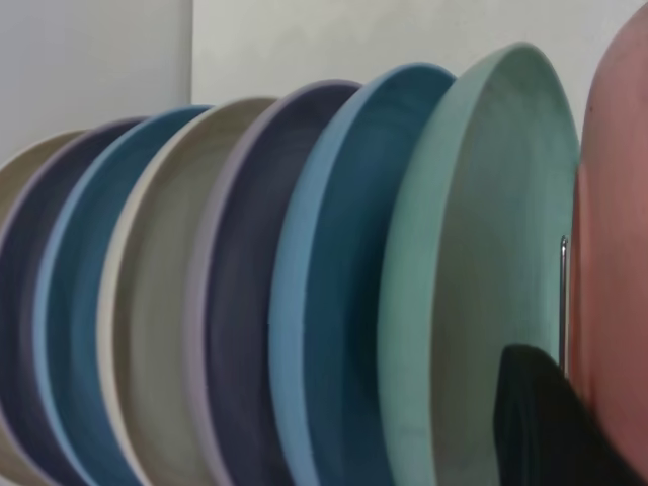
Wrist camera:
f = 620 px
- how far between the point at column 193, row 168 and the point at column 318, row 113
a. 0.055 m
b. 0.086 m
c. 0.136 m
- a
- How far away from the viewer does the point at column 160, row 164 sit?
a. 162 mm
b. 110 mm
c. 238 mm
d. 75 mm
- c
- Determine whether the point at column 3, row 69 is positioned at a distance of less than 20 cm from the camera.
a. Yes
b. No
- b
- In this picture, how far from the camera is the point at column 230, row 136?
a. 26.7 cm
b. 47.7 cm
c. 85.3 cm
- a
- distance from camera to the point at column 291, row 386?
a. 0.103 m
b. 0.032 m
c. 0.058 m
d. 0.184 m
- d
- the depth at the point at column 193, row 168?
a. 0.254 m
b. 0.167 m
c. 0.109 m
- a
